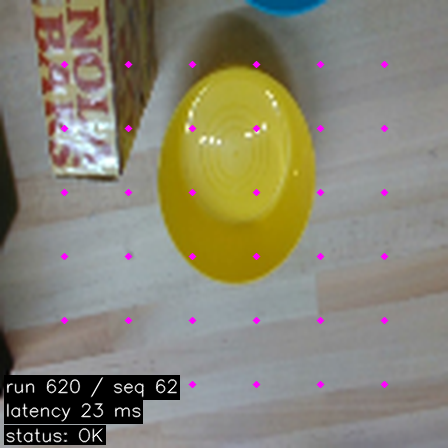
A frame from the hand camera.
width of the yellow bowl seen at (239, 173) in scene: 11.1 cm.
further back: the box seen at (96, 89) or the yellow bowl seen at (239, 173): The yellow bowl.
